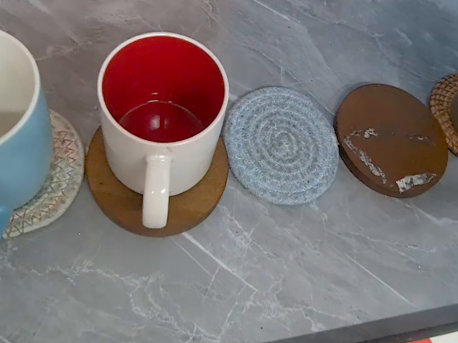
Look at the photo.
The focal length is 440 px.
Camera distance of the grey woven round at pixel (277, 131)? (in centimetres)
The depth is 39.2cm.

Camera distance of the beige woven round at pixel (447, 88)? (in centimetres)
The depth is 46.2cm.

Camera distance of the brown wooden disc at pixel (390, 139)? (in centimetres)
The depth is 40.5cm.

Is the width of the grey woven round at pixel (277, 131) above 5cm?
yes

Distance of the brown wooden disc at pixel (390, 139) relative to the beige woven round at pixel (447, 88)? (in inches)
approx 4.3in

